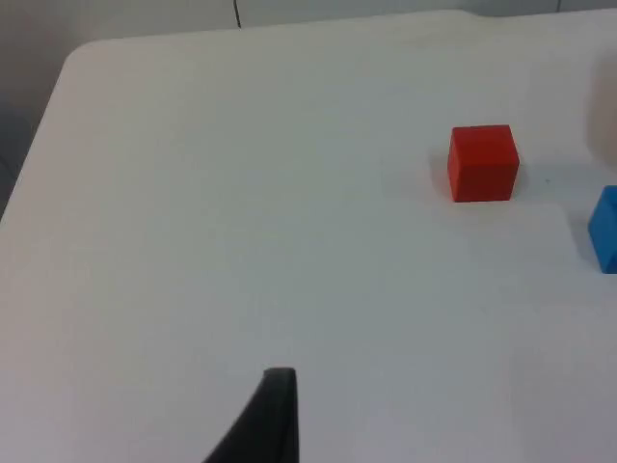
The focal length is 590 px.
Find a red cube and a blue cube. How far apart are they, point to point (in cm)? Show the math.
Red cube: at (483, 161), depth ≈ 50.0 cm
Blue cube: at (599, 231), depth ≈ 48.2 cm
Gap in the image plane ≈ 10.5 cm
Depth gap = 50.0 − 48.2 = 1.8 cm
Distance = √(gap in the image plane² + depth gap²) = √(10.5² + 1.8²) = 10.7 cm
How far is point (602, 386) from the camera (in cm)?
41.4
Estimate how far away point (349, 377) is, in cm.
43.0
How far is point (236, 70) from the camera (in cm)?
69.7
